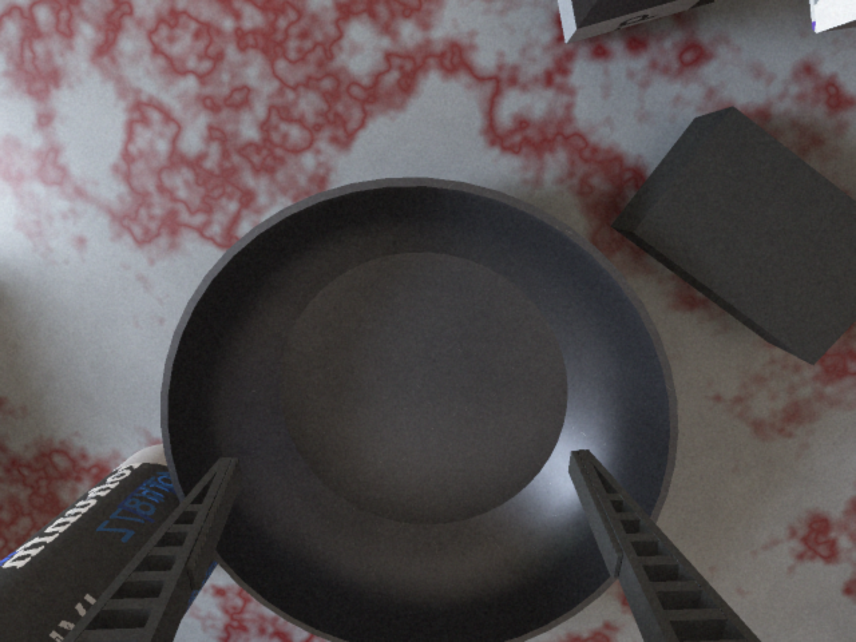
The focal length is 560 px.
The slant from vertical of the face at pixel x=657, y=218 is 90 deg.
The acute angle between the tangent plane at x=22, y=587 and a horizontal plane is 90 deg.
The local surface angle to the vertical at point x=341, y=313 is 90 deg.
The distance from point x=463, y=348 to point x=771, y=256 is 9 centimetres.
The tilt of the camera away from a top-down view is 14 deg.
